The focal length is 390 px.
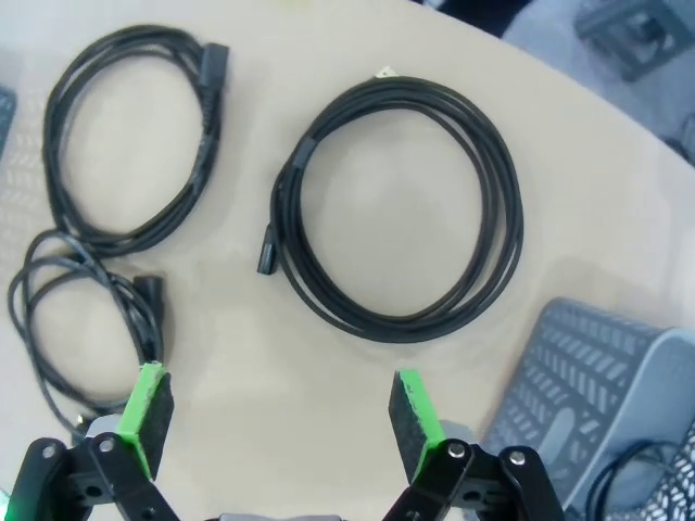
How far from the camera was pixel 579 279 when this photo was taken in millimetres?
275

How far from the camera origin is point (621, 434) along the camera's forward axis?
0.972ft

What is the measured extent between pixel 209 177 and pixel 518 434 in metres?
0.28

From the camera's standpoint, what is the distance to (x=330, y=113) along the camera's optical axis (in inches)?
9.48

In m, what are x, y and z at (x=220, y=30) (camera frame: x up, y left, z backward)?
(0.173, 0.092, -0.241)

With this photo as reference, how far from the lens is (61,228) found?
238mm

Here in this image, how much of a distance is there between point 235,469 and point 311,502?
0.228 feet

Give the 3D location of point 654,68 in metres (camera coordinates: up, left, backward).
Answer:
(0.697, -1.061, -0.939)

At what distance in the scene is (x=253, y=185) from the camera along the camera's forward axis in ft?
0.84

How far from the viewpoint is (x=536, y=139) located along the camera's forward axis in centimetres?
25.8

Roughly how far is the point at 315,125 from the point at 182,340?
0.18m

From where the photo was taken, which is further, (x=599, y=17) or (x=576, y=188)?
(x=599, y=17)

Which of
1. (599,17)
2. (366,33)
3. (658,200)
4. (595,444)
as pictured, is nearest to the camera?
(595,444)

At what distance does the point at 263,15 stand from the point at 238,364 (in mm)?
254

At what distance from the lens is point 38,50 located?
23.1 cm

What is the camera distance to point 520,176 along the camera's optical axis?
0.860 ft

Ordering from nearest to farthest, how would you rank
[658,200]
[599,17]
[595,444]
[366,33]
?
[595,444] → [366,33] → [658,200] → [599,17]

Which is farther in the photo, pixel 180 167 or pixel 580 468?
pixel 180 167

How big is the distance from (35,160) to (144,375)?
0.875 ft

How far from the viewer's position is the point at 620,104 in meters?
1.05

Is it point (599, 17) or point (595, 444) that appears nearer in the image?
point (595, 444)

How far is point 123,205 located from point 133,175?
0.077ft

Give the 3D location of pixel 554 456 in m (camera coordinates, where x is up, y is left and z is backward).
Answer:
(-0.112, -0.124, -0.197)
